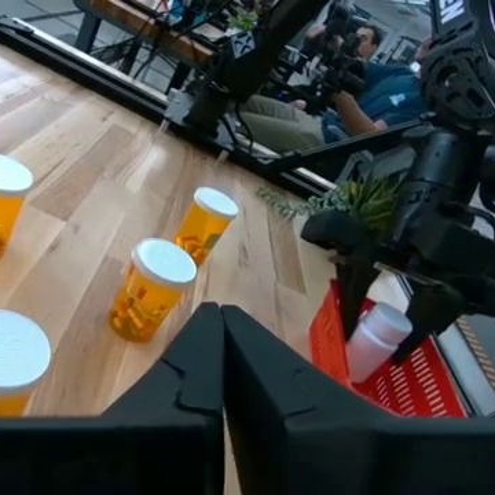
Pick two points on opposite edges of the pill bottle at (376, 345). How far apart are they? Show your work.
Actual size ≈ 3.4 cm
Opposite edges: (356, 330), (389, 356)
Size in pixels = sqrt((389 - 356)^2 + (356 - 330)^2) = 42 px
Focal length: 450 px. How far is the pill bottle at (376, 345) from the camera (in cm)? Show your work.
Depth = focal length * actual size / size in pixels = 450 * 3.4 / 42 = 36.4 cm
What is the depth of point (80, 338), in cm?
31.1
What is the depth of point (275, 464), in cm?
6.3
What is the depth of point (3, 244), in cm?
33.4
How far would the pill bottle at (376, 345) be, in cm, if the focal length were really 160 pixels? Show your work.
Depth = focal length * actual size / size in pixels = 160 * 3.4 / 42 = 13.0 cm
